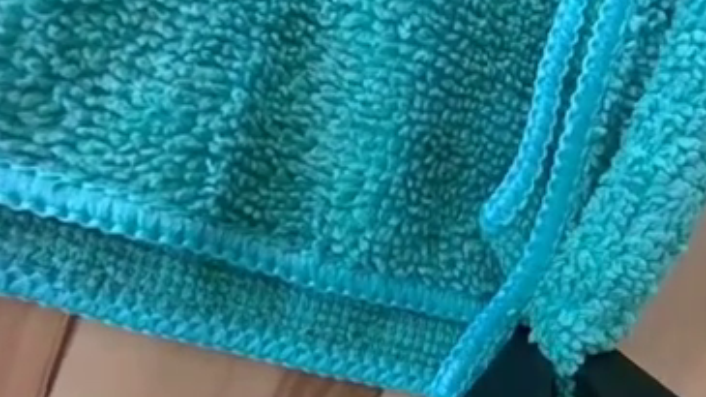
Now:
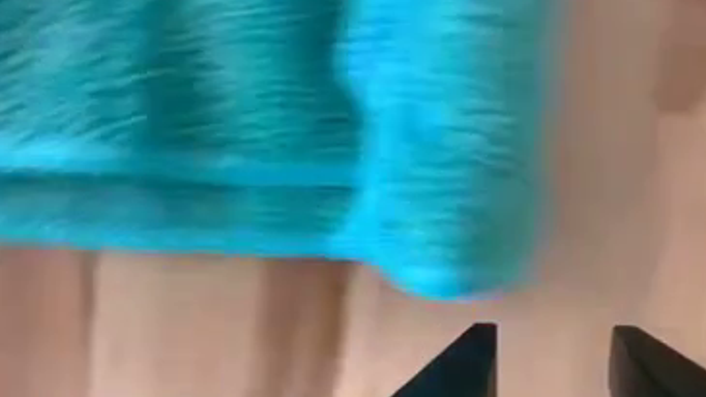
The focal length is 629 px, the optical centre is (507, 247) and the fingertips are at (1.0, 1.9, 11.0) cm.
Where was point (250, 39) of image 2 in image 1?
[371, 128]
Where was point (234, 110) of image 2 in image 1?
[329, 200]
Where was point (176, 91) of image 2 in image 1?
[270, 167]
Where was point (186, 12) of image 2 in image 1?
[307, 82]
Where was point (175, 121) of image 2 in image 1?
[257, 200]
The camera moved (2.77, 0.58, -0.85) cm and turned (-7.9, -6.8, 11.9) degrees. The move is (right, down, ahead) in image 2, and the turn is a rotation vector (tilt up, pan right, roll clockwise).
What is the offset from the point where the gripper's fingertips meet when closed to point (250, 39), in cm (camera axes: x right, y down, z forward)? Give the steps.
Match in image 1: (371, 128)
Lens distortion: small
Without the rotation = (371, 128) rotated by (7.9, 6.8, -11.9) degrees = (413, 63)
Parallax in x = 413 - 250 = 163 px
Pixels from centre = 413 - 507 = -94 px
Depth = (focal length · move right - pixels from centre · move ahead) / parallax = (629 · 2.77 - (-94) · (-0.85)) / 163 = (1742.33 - 79.9) / 163 = 1662.43 / 163 = 10.2 cm
Right of the camera = (x - centre x) · depth / focal length = (250 - 507) · 10.2 / 629 = -4.2 cm
Down from the camera = (y - centre y) · depth / focal length = (39 - 247) · 10.2 / 629 = -3.4 cm
From the fingertips = (right, down, depth) - fingertips = (-4.2, -3.4, 10.2) - (1.0, 1.9, 11.0) = (-5.2, -5.3, -0.8) cm
Between the fingers? no
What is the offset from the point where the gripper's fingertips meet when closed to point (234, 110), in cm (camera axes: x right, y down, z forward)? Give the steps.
Match in image 1: (329, 200)
Lens distortion: small
Without the rotation = (329, 200) rotated by (7.9, 6.8, -11.9) degrees = (390, 144)
Parallax in x = 390 - 234 = 156 px
Pixels from centre = 390 - 507 = -117 px
Depth = (focal length · move right - pixels from centre · move ahead) / parallax = (629 · 2.77 - (-117) · (-0.85)) / 156 = (1742.33 - 99.45) / 156 = 1642.88 / 156 = 10.5 cm
Right of the camera = (x - centre x) · depth / focal length = (234 - 507) · 10.5 / 629 = -4.6 cm
Down from the camera = (y - centre y) · depth / focal length = (110 - 247) · 10.5 / 629 = -2.3 cm
From the fingertips = (right, down, depth) - fingertips = (-4.6, -2.3, 10.5) - (1.0, 1.9, 11.0) = (-5.6, -4.2, -0.5) cm
Between the fingers? no
